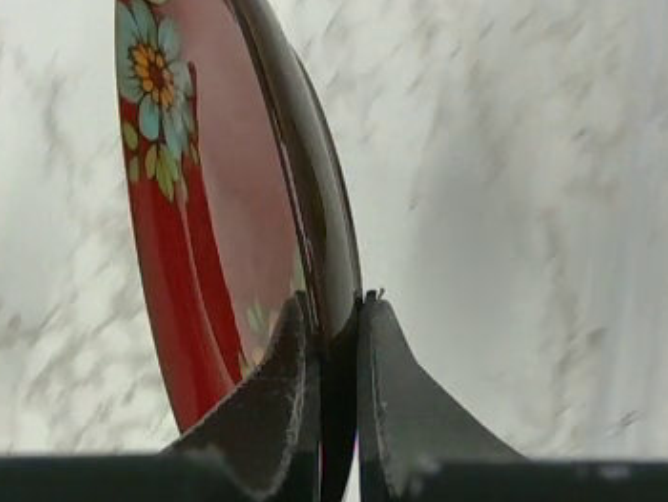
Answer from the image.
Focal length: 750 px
### How far from the camera would you say the surface at [313, 371] is? Use m. A rough figure will do.
0.11 meters

### How far from the camera would you say the surface at [392, 81] is? Use m. A rough figure will do.
0.43 meters

### How far from the camera would you say the surface at [659, 266] is? Use m. A rough figure will do.
0.38 meters

### How far from the camera would you say the surface at [39, 441] is? Use m. A rough figure will do.
0.44 meters

### How far from the camera would you say the surface at [37, 275] is? Use m. A rough figure will do.
0.47 meters

### How far from the camera would you say the surface at [651, 142] is? Use m. A rough figure will do.
0.39 meters

